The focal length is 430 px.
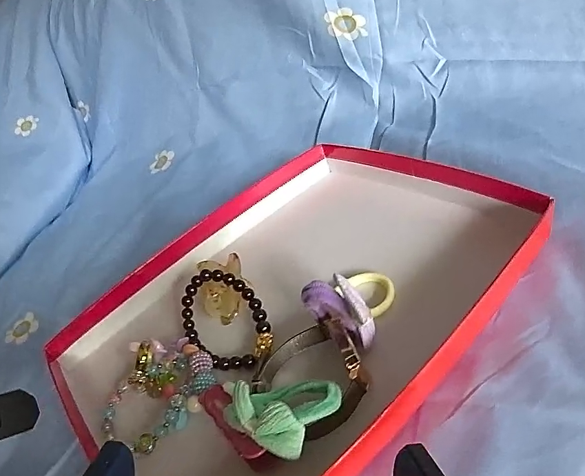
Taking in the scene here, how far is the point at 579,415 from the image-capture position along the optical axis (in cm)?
13.9

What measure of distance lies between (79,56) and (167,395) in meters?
0.753

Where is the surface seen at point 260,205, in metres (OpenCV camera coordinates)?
(-0.026, -0.027, 0.350)

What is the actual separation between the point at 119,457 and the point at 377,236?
0.761 feet

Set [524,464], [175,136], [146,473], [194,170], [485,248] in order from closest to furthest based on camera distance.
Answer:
[524,464], [146,473], [485,248], [194,170], [175,136]

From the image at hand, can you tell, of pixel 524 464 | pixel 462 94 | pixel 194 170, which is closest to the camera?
pixel 524 464

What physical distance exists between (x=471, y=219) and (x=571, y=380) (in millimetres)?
140

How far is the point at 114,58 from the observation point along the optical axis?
0.663 meters

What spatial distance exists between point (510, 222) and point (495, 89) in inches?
8.20

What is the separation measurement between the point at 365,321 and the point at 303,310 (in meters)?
0.067

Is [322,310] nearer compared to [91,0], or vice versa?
[322,310]

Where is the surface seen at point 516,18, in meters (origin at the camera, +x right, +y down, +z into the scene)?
(0.242, -0.254, 0.374)

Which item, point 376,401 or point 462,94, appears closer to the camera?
point 376,401

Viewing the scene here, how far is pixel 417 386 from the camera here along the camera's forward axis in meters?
0.160

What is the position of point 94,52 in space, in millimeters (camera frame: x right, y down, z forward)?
(-351, -368, 680)

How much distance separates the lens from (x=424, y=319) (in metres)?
0.214

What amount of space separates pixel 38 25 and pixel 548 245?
3.182 feet

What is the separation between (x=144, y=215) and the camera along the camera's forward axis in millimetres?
491

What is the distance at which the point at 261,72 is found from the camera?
0.524 metres

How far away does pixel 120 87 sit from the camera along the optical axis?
2.218 ft

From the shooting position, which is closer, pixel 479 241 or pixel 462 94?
pixel 479 241

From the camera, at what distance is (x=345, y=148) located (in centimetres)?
36.2

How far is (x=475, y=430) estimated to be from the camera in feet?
0.500
